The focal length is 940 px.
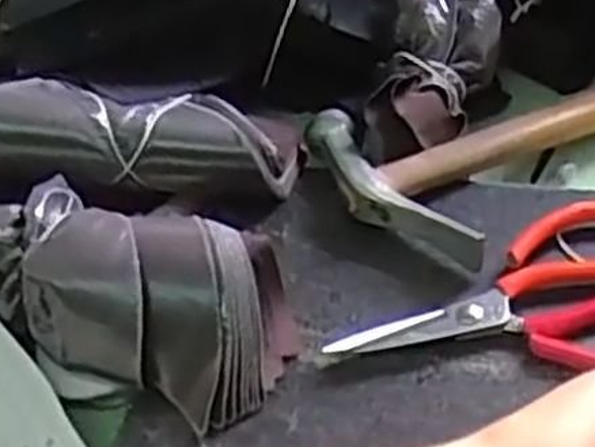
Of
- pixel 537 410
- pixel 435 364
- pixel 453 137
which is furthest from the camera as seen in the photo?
pixel 453 137

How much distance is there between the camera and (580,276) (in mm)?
441

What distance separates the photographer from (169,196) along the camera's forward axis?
1.692ft

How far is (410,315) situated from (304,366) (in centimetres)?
5.4

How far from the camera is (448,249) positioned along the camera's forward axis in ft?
1.52

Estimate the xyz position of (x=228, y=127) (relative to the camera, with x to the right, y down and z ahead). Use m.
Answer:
(-0.035, -0.051, 0.504)

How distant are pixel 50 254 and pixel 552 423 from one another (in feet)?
0.89

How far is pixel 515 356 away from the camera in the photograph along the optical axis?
42.1 centimetres

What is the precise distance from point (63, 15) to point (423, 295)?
10.03 inches

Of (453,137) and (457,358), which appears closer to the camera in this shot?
(457,358)

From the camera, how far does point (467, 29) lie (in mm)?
537

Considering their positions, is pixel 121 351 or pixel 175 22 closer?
pixel 121 351

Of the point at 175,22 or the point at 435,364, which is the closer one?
the point at 435,364

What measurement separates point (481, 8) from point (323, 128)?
120 millimetres

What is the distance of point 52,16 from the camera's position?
21.09 inches

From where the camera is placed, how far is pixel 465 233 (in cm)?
45.0

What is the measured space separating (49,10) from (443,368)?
296 millimetres

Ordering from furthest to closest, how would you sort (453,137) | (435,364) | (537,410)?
1. (453,137)
2. (435,364)
3. (537,410)

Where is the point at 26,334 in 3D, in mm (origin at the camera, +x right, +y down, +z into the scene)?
(-122, 50, 452)

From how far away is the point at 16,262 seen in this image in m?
0.45

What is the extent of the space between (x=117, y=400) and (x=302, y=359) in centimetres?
9.2

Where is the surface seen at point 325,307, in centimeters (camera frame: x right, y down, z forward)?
(1.5, 4.1, 46.2)

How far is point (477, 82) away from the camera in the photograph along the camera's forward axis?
1.776 ft
